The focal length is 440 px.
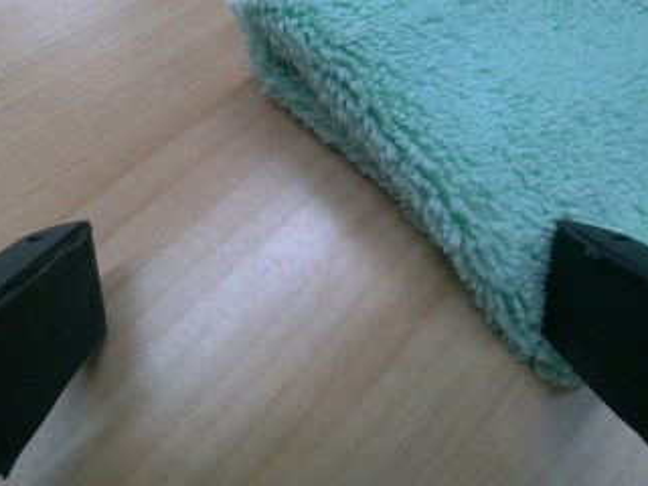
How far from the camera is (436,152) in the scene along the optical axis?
9.1 cm

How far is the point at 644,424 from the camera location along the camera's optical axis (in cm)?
6.9

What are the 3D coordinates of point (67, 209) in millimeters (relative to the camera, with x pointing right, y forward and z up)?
(-62, 101, 8)

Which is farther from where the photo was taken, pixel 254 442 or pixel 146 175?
pixel 146 175

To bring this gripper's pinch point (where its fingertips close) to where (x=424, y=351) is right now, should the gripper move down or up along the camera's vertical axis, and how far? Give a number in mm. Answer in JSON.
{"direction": "down", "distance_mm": 22}

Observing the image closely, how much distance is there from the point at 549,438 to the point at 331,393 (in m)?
0.05

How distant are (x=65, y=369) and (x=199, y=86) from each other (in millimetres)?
82

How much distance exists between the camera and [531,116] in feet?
0.33

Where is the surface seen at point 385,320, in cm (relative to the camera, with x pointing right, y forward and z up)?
(1.3, 9.9, -1.7)

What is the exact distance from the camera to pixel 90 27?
0.12m

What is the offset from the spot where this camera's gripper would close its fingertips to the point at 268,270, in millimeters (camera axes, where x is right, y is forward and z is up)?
(-14, -11, -4)

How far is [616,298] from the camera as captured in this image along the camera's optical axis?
73mm

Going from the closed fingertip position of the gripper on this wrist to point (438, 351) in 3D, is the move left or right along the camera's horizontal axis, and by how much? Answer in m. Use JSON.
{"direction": "right", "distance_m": 0.024}

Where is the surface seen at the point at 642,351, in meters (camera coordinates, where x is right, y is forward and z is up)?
(0.047, 0.068, -0.016)

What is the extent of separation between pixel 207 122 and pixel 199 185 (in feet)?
0.06

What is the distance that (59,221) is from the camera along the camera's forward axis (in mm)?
100

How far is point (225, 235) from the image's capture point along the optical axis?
103 mm

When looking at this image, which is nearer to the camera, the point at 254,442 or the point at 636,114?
the point at 254,442

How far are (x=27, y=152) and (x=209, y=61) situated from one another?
0.178 feet

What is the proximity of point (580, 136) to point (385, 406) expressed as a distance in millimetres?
73

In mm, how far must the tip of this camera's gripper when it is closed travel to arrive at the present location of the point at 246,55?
62

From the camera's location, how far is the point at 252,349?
0.09m

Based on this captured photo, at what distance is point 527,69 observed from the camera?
10.7 centimetres

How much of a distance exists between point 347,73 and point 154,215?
0.06 metres

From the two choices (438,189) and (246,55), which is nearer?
(438,189)
